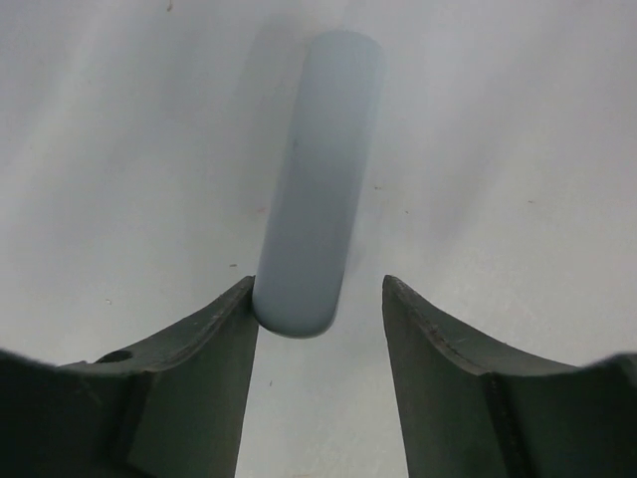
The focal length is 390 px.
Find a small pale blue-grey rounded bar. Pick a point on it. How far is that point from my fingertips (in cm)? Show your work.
Where the fingertips would meet: pixel (320, 286), depth ≈ 14.9 cm
Small pale blue-grey rounded bar: pixel (318, 179), depth ≈ 12.9 cm
Forward = object depth - fingertip depth = 12.9 - 14.9 = -2.0 cm
Right of the fingertips ≈ 0.0 cm
Down from the fingertips ≈ -3.7 cm
Total distance = sqrt(forward^2 + right^2 + down^2) = sqrt((-2.0)^2 + 0.0^2 + (-3.7)^2) = 4.2 cm
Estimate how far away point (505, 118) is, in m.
0.16
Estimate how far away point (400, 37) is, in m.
0.16
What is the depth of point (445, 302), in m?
0.17
